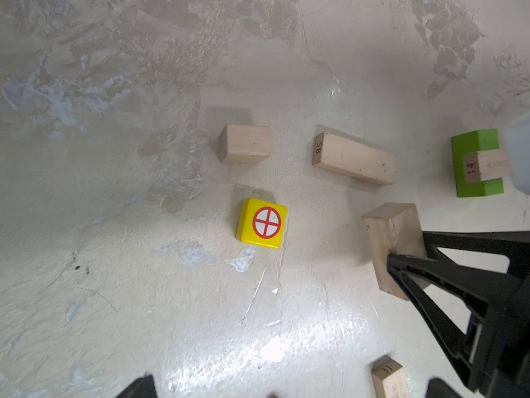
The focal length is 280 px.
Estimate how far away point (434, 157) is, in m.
0.289
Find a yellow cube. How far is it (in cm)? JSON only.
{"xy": [262, 219], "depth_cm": 19.8}
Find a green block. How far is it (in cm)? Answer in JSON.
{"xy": [482, 140], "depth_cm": 27.4}
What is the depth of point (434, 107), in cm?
29.2
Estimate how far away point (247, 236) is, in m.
0.194
